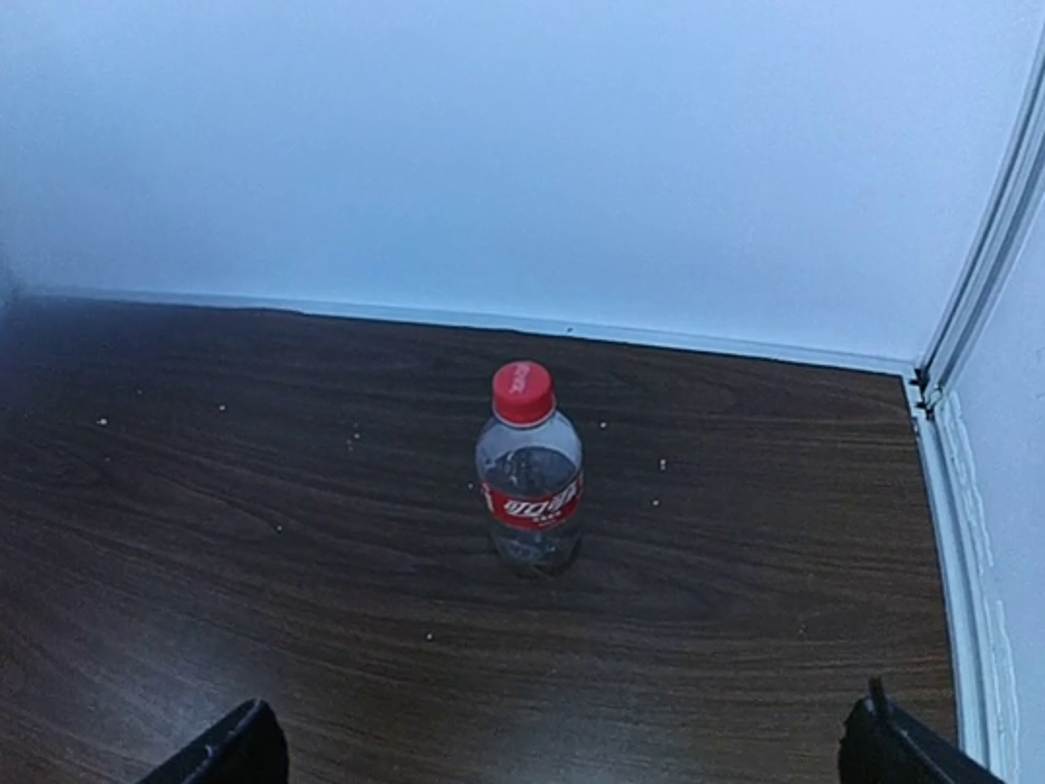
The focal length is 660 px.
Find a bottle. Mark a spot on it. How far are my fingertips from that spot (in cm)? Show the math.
Where the fingertips would meet: at (565, 750), depth ≈ 9.2 cm
Bottle: at (530, 451), depth ≈ 35.4 cm
Ahead = object depth - fingertip depth = 35.4 - 9.2 = 26.2 cm
Right of the fingertips ≈ -1.5 cm
Down from the fingertips ≈ -2.6 cm
Straight-line distance = √(ahead² + right² + down²) = √(26.2² + (-1.5)² + (-2.6)²) = 26.4 cm
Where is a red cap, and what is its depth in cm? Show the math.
Position in the image: (526, 402)
Opposite edges: (524, 361), (524, 425)
Size in the image = 425 - 361 = 64 px
True size ≈ 3.3 cm
Distance from the camera = focal length × true size / size in the image = 660 × 3.3 / 64 = 34.0 cm
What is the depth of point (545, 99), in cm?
46.8
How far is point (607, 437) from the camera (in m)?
0.514
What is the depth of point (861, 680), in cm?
36.8
